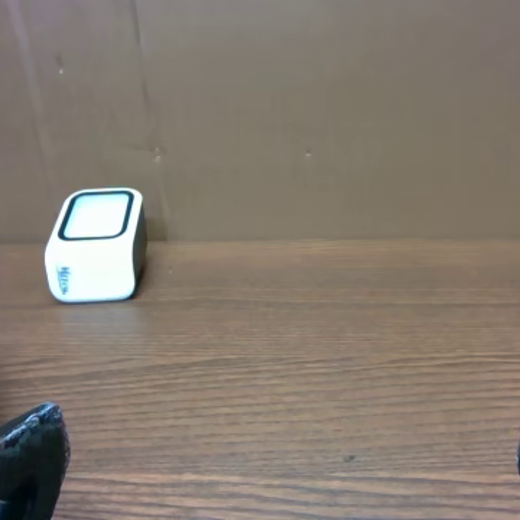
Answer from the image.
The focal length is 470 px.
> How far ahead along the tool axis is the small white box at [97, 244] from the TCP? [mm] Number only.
373
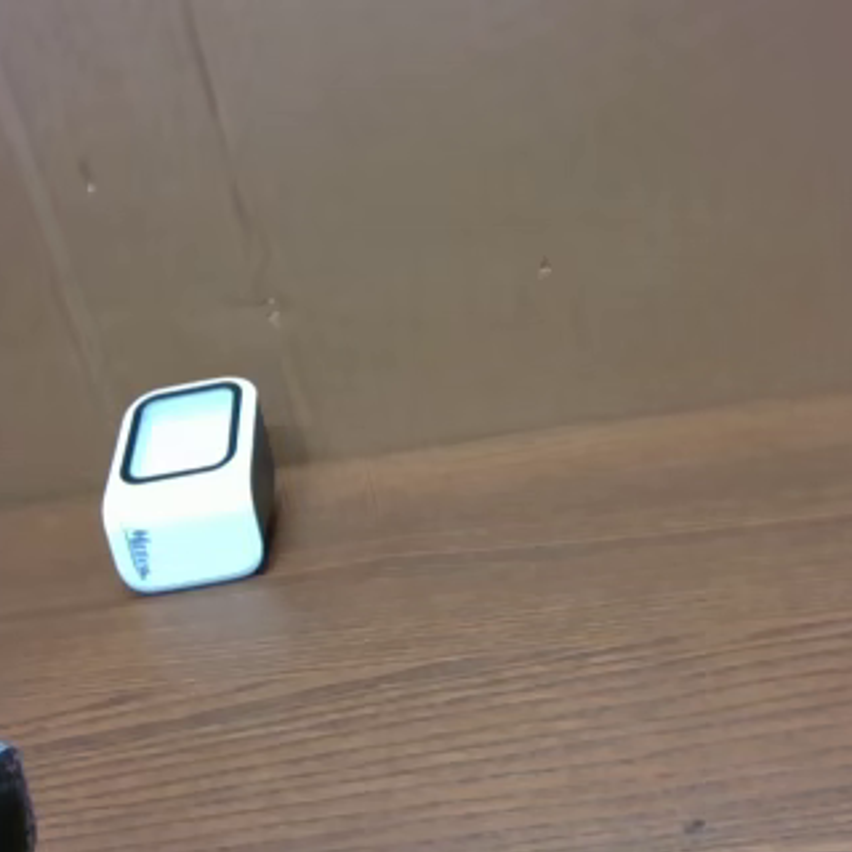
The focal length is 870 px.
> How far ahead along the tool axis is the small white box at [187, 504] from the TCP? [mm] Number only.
368
